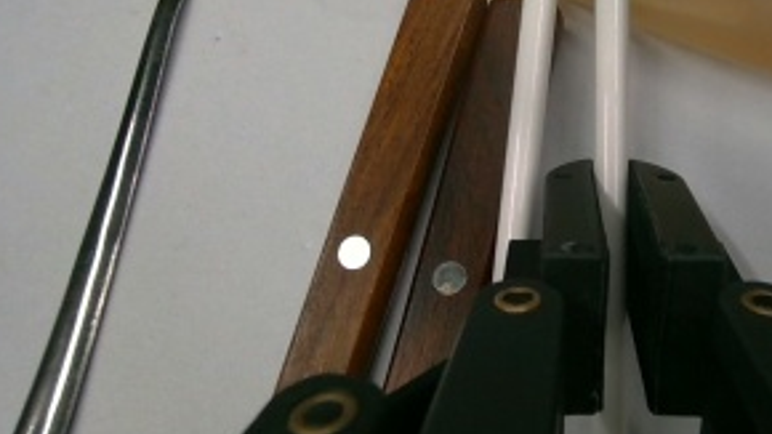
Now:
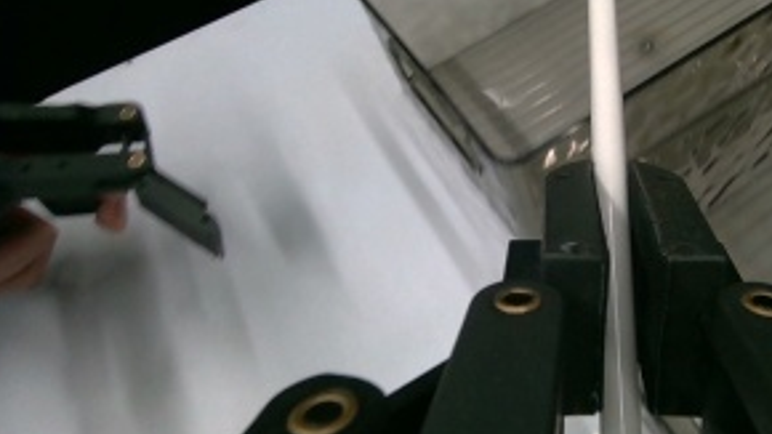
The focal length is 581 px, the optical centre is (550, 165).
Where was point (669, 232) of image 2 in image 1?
on the gripper
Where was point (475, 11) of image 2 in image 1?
out of view
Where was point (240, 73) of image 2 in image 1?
out of view
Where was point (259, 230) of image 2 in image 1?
out of view
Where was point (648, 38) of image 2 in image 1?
out of view
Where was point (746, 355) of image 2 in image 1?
on the gripper
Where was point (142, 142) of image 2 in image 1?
out of view
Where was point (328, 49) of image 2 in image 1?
out of view
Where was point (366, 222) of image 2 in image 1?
out of view
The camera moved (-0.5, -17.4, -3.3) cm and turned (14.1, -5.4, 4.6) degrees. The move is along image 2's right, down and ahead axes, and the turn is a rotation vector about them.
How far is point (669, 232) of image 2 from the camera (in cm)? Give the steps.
Match in image 1: it moves with the camera, so can't triangulate
Depth ≈ 7.6 cm
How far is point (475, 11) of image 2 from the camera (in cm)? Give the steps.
Match in image 1: out of view, so can't triangulate
Depth ≈ 34.6 cm
